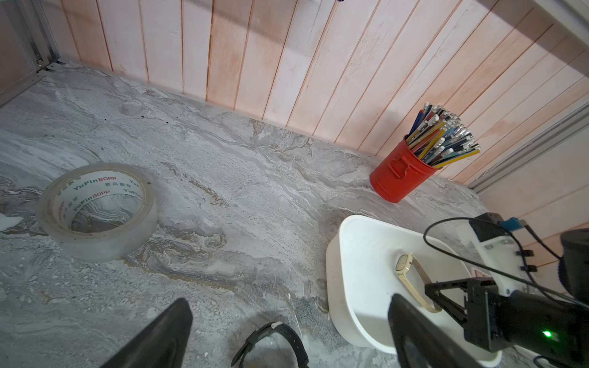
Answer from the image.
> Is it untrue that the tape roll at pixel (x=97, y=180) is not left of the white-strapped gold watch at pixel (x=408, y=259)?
yes
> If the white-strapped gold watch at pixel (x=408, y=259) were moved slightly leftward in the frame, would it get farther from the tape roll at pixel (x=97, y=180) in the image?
no
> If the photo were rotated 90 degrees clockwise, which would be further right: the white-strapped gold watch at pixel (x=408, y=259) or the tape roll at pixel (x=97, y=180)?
the tape roll
